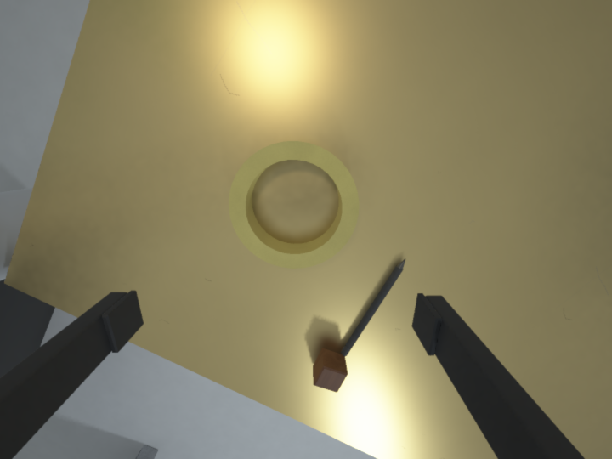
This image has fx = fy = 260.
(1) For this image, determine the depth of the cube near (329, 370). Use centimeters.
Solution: 25.0 centimetres
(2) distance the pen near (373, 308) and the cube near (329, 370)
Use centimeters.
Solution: 7.4 centimetres
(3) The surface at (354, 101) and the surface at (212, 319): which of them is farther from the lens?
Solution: the surface at (212, 319)
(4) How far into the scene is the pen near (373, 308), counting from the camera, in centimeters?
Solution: 25.0 centimetres
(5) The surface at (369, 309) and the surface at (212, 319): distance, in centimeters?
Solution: 15.9 centimetres
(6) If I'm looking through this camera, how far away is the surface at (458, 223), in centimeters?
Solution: 23.0 centimetres
